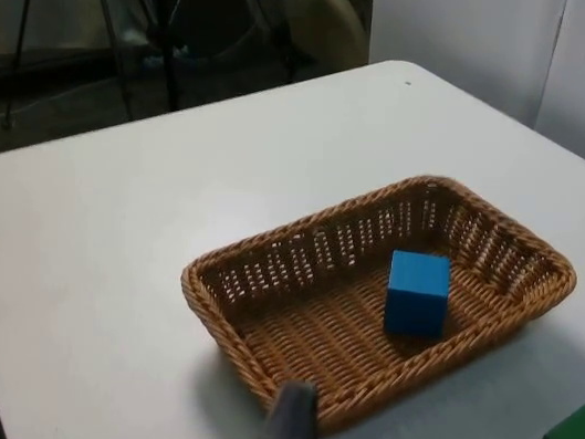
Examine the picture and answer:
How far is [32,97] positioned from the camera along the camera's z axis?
2628mm

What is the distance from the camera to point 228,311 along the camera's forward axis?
0.591 metres

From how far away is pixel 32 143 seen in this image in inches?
93.22

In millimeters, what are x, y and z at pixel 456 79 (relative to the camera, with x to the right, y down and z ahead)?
(257, -221, 1071)

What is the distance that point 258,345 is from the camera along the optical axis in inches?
22.35

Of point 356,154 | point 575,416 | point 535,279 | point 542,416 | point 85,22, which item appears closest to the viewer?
point 575,416

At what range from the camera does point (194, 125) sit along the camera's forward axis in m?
0.888

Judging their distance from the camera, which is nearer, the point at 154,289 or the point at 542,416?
the point at 542,416

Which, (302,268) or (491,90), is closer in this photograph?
(302,268)

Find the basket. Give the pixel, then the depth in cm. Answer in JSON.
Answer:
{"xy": [204, 296], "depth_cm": 53.4}

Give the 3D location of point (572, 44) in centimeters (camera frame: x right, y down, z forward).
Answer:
(35.4, -22.1, 86.5)

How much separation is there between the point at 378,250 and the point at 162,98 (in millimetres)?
2100

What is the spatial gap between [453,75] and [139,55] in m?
1.873

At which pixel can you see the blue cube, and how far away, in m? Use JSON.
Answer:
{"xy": [416, 291], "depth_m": 0.545}

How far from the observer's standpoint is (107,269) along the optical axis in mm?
656

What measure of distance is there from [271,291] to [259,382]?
153 mm

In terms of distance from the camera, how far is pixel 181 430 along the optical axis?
507 millimetres

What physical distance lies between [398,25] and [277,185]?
506 millimetres

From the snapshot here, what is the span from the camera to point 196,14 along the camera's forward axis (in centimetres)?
252.7
